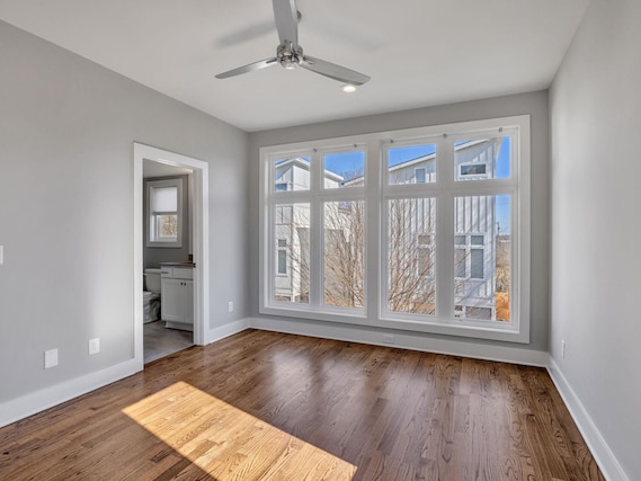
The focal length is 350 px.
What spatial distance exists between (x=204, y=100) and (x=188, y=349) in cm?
266

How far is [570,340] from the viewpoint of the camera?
8.26ft

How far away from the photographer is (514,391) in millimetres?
2791

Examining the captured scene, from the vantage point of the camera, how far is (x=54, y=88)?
2.62 meters

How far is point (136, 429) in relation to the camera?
2277mm

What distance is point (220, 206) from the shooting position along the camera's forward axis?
168 inches

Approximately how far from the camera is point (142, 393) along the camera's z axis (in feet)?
9.21

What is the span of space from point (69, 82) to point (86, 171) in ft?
2.17

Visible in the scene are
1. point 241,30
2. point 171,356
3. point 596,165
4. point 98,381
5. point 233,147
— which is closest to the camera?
point 596,165

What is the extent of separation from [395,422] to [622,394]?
1.26 m

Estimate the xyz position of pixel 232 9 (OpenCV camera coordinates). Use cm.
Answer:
(-54, -141, 217)

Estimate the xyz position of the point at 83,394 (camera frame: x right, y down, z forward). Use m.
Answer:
(-1.84, 1.20, 2.78)

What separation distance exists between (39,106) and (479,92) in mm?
3660

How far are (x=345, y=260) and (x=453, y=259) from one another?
4.10 feet

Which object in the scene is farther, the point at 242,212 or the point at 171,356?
the point at 242,212

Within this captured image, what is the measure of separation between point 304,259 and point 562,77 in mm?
3185

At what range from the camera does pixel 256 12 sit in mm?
2197

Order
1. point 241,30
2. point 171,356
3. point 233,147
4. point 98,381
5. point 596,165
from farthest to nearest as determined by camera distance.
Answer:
point 233,147
point 171,356
point 98,381
point 241,30
point 596,165

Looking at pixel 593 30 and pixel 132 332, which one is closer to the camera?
pixel 593 30

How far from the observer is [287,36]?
6.82ft

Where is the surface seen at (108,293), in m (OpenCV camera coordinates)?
(-1.79, 0.45, 3.01)

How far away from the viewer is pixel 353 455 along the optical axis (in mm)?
1999
